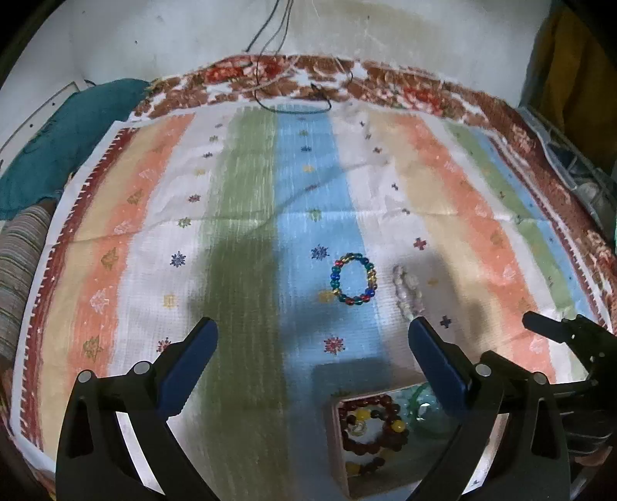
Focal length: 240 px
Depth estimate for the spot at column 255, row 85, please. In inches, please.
22.7 in
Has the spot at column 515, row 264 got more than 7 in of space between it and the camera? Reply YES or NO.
YES
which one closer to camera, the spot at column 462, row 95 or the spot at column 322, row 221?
The spot at column 322, row 221
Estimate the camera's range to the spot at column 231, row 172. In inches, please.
14.6 in
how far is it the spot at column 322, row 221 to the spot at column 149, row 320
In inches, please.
10.3 in
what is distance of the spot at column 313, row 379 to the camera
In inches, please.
8.5 in
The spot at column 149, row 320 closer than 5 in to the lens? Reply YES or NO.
NO
